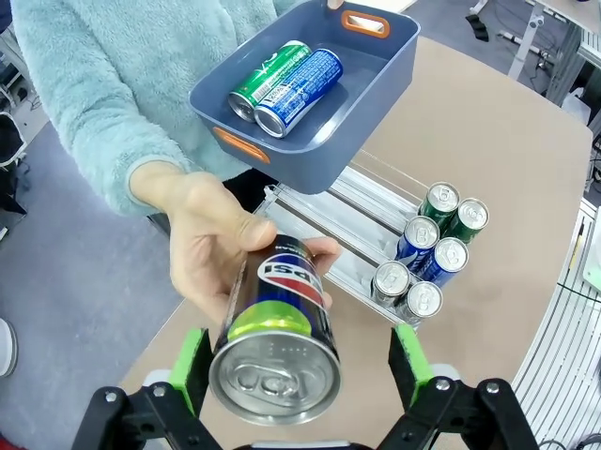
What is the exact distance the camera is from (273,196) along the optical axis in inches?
26.42

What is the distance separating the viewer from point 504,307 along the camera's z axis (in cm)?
53.7

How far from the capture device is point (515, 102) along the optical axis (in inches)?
28.02

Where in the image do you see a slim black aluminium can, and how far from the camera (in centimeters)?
(282, 320), 13.4 centimeters

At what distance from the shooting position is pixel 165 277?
161.1cm

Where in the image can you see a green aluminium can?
(268, 80)

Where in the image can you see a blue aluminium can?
[300, 80]

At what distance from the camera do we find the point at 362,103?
333 mm

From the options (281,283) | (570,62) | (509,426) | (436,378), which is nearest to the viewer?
(509,426)

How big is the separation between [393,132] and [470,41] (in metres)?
2.125

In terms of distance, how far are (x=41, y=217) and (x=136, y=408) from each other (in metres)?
2.526

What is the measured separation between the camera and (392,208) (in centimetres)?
63.3

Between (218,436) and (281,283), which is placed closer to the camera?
(281,283)

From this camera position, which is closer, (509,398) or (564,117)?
(509,398)

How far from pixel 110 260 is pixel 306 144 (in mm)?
1695

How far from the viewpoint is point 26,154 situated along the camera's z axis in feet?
7.221

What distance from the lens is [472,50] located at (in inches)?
80.31

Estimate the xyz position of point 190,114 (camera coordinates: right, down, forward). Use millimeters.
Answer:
(-174, -176, 487)

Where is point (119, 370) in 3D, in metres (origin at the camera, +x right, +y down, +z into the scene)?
(-0.919, 0.723, 1.429)

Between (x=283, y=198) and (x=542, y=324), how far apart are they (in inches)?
26.26
